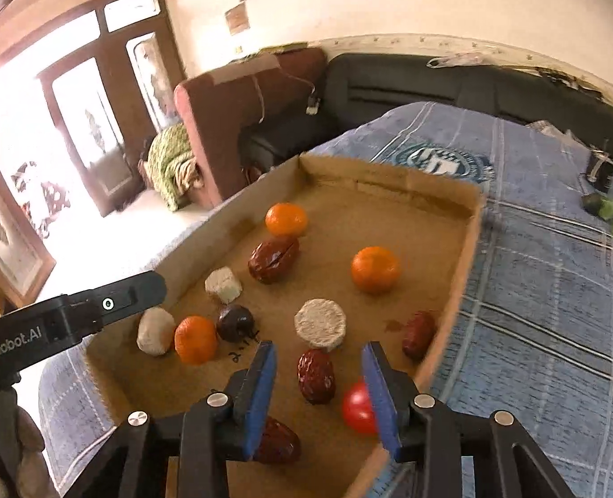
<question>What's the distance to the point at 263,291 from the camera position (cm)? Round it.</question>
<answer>approx. 20 cm</answer>
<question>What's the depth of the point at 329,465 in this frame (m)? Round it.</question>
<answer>approx. 0.11 m</answer>
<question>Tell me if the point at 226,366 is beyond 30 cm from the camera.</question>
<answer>no</answer>
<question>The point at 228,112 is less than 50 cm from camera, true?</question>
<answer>no</answer>
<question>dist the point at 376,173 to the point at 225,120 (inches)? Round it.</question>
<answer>approx. 50 in</answer>
